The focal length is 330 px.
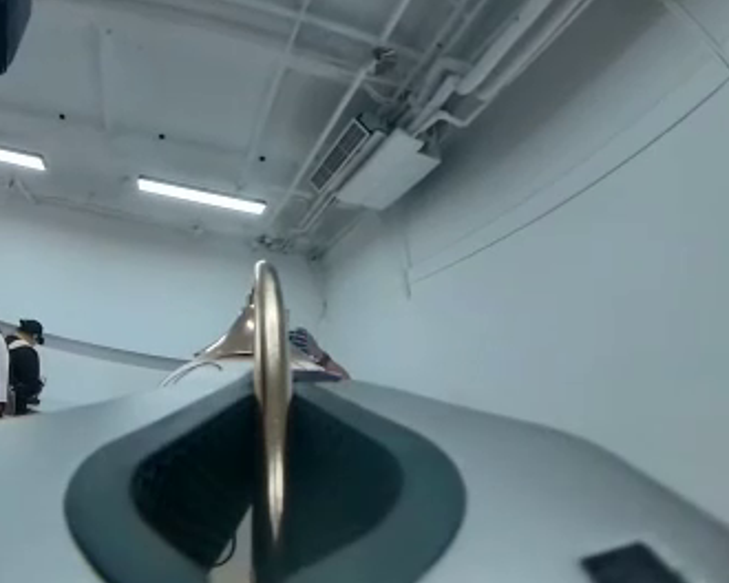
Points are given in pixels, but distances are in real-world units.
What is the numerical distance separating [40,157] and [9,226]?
162.1cm

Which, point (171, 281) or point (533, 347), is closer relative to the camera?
point (533, 347)

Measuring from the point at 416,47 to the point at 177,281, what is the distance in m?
3.469

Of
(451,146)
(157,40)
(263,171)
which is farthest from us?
(263,171)

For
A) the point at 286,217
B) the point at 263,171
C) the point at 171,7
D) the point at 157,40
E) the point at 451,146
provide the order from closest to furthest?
the point at 171,7 → the point at 157,40 → the point at 451,146 → the point at 263,171 → the point at 286,217

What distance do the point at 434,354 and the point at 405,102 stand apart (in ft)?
6.085

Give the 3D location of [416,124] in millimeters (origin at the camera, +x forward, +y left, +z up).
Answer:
(2022, -381, 1059)

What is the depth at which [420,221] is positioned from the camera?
2.860 meters

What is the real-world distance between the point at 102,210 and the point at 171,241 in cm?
96.2

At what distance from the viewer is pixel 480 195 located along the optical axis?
90.40 inches

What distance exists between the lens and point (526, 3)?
1162 mm

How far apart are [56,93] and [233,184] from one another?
203.2 cm

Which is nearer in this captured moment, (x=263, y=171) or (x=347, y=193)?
(x=347, y=193)

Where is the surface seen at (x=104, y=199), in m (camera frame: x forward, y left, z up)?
(3.006, 3.012, 0.947)

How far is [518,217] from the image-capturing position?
2035 millimetres

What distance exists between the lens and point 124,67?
5.583 ft

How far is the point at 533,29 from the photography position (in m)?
1.302

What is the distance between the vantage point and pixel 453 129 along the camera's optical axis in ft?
8.172

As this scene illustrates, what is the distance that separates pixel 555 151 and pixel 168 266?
3.868 metres

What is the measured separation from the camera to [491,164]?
86.49 inches

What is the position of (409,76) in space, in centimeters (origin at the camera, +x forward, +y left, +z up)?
(196.8, -37.4, 141.0)

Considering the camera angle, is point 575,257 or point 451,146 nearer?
point 575,257

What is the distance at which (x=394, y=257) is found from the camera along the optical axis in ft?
10.355
